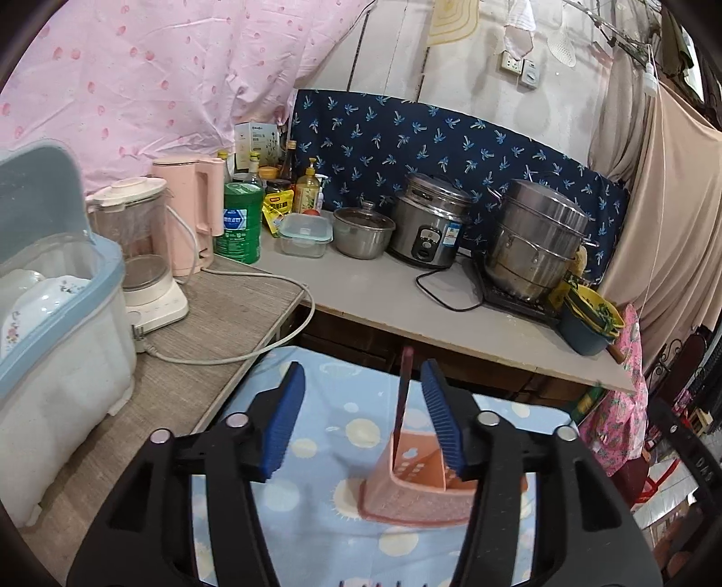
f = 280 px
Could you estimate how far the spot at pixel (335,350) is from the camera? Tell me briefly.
The distance from the camera to the spot at pixel (335,350) is 772 millimetres.

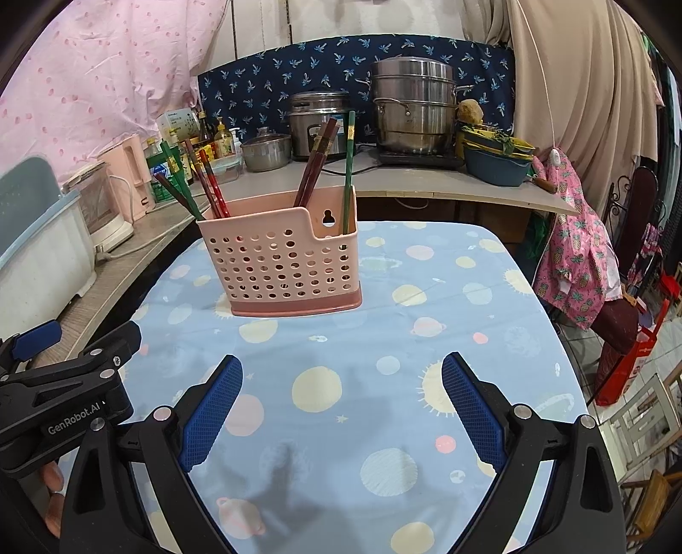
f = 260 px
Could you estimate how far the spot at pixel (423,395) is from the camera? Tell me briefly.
The distance from the camera to the spot at pixel (423,395) is 240 millimetres.

